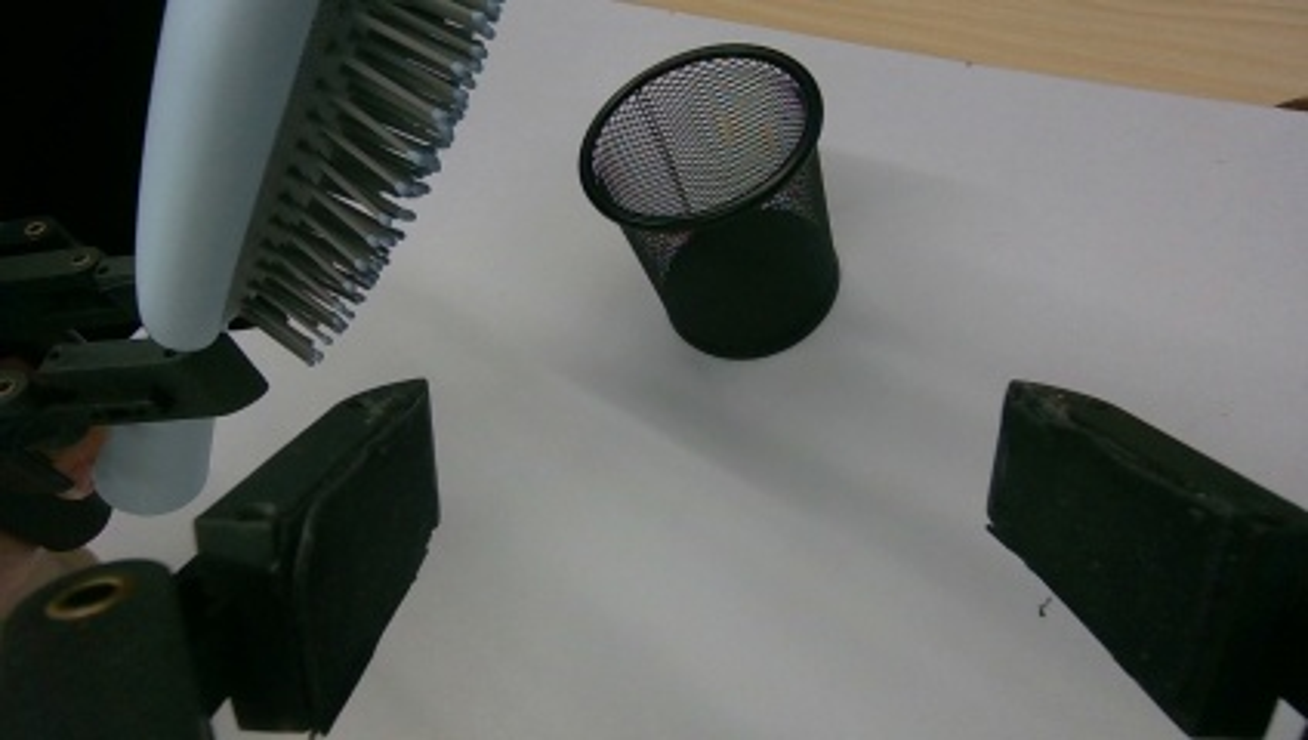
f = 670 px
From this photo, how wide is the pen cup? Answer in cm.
8.0 cm
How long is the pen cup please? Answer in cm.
12.5 cm
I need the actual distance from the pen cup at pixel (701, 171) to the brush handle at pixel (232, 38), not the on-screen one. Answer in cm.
20.5 cm
